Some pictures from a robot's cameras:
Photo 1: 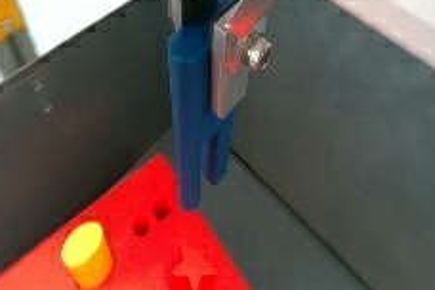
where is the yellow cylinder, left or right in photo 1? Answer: left
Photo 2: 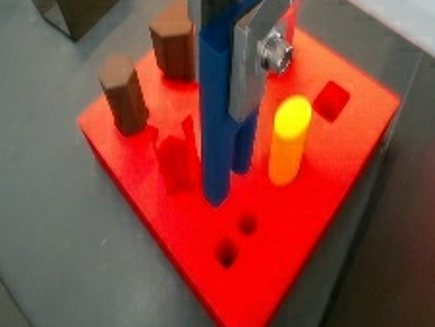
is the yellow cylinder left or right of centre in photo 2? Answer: right
